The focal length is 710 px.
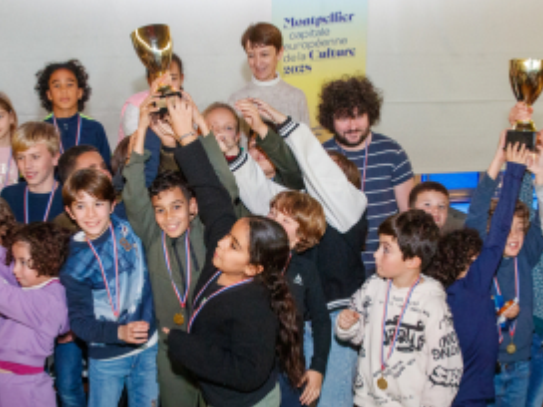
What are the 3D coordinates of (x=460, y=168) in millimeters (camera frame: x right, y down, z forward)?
(1896, -338, 7256)

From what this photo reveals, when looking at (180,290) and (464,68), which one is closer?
(180,290)

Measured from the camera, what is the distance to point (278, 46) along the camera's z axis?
3.80 meters

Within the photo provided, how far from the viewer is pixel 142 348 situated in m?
2.69

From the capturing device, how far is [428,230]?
2.39 m

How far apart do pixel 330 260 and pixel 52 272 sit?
106 cm

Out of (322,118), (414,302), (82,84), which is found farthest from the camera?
(82,84)

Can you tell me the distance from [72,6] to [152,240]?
418 cm

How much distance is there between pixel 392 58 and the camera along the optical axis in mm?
6913

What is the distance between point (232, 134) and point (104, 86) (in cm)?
383

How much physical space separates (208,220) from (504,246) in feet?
3.52

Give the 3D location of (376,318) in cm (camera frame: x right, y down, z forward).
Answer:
(37, 41, 251)

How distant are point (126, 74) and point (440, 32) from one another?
2.98 metres

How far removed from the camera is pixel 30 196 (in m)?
3.19

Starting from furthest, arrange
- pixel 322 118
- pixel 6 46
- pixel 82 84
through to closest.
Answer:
pixel 6 46
pixel 82 84
pixel 322 118

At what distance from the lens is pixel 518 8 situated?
7098 mm

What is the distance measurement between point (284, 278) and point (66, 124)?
2.16 meters

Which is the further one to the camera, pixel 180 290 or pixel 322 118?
pixel 322 118

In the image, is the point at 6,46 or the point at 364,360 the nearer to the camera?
the point at 364,360

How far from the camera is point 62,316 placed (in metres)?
2.58

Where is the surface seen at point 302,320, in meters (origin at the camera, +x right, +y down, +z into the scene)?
(0.11, 0.41, 2.47)

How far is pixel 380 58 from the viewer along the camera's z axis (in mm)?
6890

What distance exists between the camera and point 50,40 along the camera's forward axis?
20.4ft
